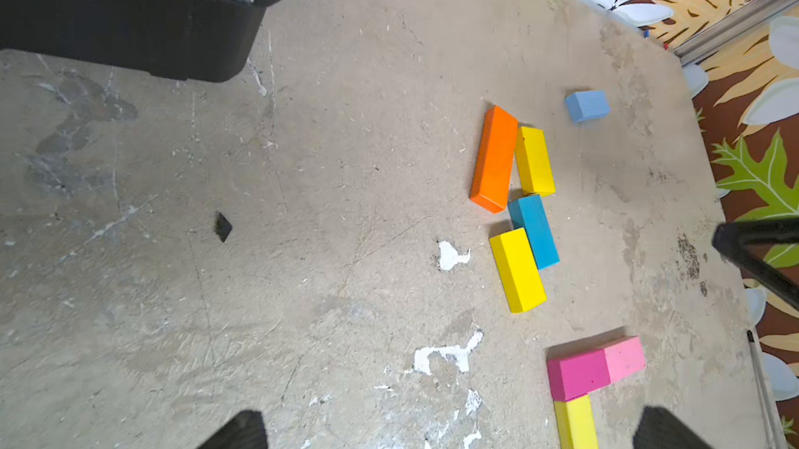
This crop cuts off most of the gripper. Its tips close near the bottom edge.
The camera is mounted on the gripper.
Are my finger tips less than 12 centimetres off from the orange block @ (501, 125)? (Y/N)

N

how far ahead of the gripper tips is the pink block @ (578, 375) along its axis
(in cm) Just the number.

16.7

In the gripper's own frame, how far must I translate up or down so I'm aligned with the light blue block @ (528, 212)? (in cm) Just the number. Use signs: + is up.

-6.3

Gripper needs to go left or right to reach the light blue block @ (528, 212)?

right

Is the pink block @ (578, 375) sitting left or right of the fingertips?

right

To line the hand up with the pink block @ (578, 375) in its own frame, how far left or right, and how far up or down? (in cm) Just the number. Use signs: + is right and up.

[10.0, -16.9]

